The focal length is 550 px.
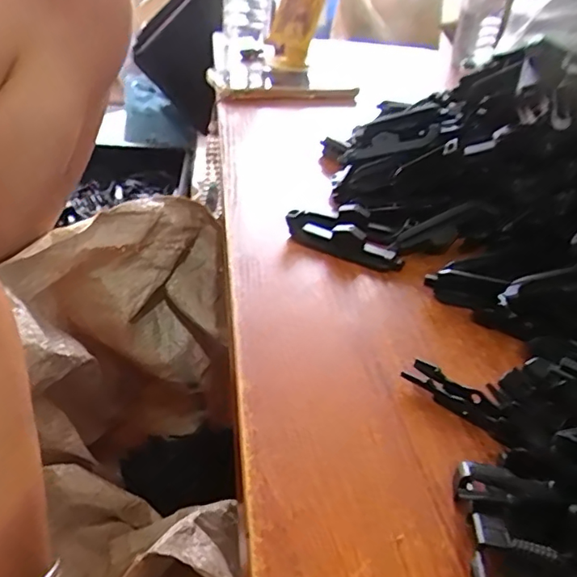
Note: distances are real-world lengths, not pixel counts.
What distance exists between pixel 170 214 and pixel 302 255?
0.514 ft

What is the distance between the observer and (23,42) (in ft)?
0.91

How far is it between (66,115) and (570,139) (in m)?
0.29

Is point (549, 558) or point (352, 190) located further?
point (352, 190)

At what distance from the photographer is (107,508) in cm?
34.7

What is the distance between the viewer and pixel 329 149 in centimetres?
46.3

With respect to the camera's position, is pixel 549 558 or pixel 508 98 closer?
pixel 549 558

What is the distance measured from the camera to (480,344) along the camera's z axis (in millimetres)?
269

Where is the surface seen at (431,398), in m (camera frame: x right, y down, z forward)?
(0.061, 0.047, 0.233)

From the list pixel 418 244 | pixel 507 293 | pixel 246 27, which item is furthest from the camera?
pixel 246 27

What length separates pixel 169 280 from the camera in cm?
45.9

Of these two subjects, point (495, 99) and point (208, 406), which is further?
point (208, 406)

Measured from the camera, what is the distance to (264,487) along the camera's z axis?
18.9 centimetres

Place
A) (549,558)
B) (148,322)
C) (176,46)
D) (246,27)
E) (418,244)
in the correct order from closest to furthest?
(549,558) → (418,244) → (148,322) → (246,27) → (176,46)

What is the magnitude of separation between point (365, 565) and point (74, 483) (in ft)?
0.78

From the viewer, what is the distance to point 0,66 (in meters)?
0.28

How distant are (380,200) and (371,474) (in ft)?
0.70

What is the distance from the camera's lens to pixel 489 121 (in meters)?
0.43

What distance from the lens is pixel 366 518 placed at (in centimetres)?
18.4

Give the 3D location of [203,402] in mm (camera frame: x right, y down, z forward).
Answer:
(-92, 123, 589)

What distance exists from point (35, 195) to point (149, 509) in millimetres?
211

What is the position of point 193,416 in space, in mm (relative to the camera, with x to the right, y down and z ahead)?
(-104, 141, 600)

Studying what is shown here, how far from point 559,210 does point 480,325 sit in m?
0.09
